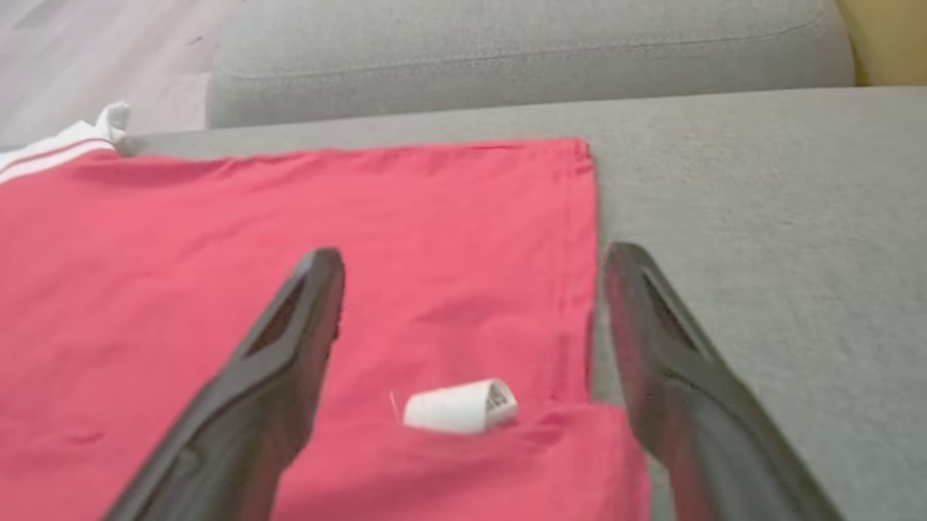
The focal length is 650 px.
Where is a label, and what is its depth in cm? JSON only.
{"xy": [463, 406], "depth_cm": 20.1}
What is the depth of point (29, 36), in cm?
154.2
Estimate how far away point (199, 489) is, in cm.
6.4
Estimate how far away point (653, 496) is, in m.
0.195
